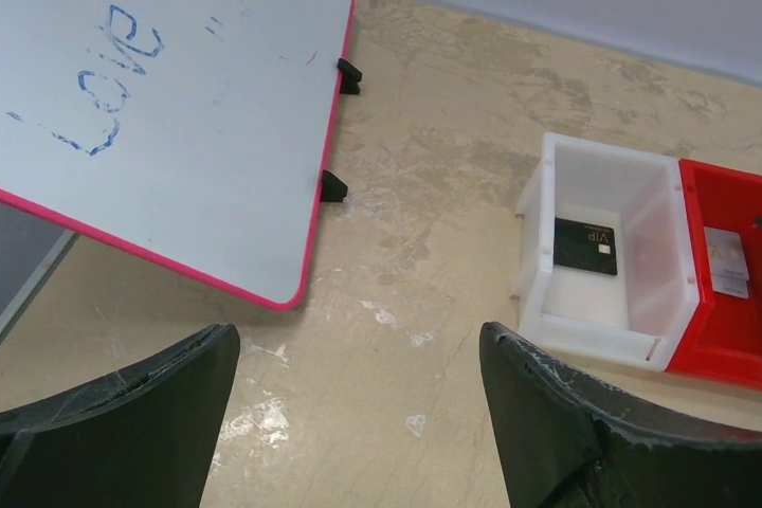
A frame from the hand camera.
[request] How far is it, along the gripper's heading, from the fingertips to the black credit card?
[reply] approximately 22.6 centimetres
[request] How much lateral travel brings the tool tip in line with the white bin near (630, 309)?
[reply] right: 23.1 centimetres
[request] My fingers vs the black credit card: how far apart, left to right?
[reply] right: 20.4 centimetres
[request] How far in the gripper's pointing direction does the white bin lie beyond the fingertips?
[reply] approximately 15.7 centimetres
